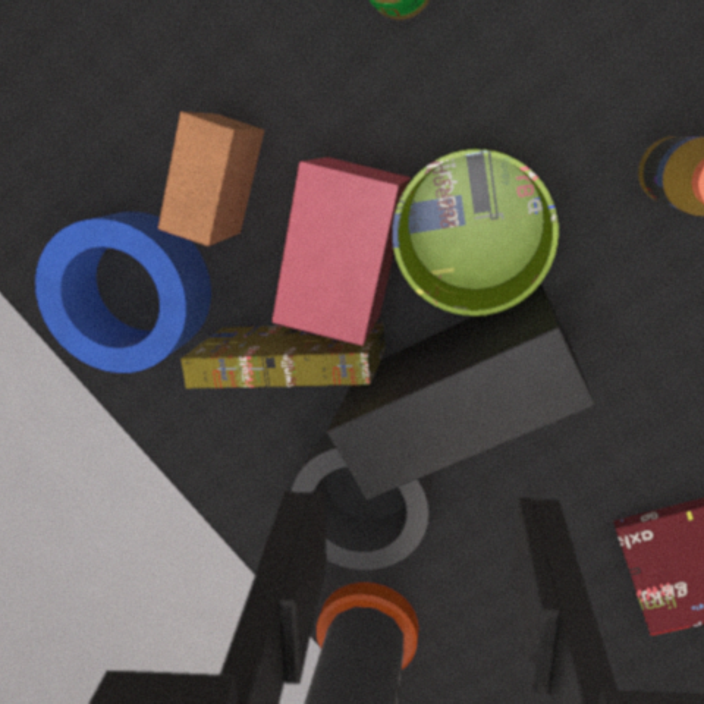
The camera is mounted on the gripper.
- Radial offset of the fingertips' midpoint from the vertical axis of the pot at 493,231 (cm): 0.7
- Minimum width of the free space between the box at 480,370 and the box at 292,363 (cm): 0.6
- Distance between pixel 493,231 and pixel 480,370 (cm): 12.9
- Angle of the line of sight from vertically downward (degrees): 21
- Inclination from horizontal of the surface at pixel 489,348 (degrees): 90
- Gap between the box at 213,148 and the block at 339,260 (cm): 4.9
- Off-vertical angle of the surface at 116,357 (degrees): 90
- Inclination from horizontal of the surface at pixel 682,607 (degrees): 0
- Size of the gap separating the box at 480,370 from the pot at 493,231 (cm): 1.1
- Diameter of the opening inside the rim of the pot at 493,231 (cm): 9.8
